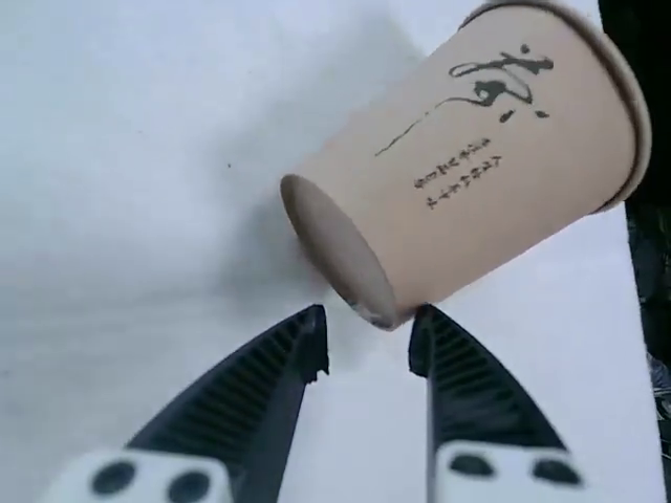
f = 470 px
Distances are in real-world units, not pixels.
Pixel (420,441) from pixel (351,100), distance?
~14 centimetres.

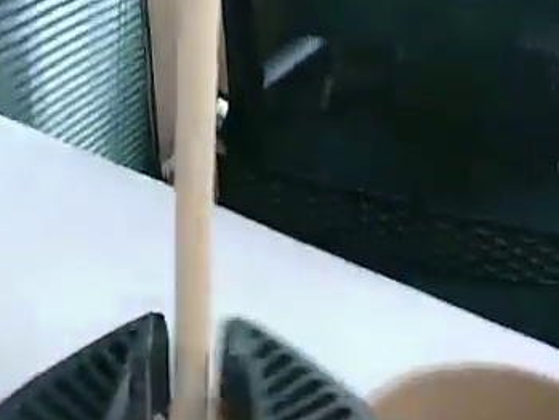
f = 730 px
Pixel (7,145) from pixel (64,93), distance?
~59 centimetres.

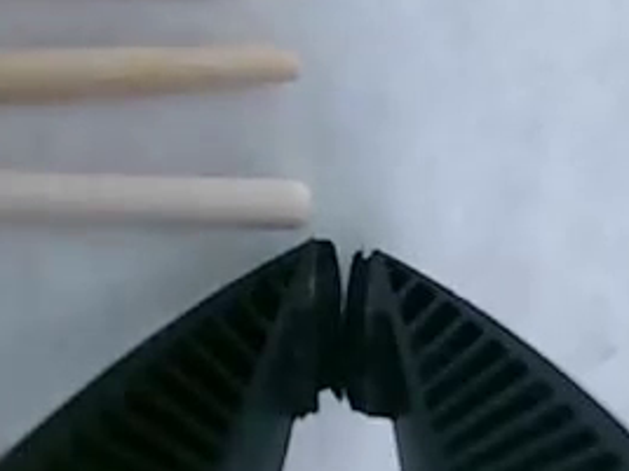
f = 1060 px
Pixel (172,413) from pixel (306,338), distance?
~2 centimetres.

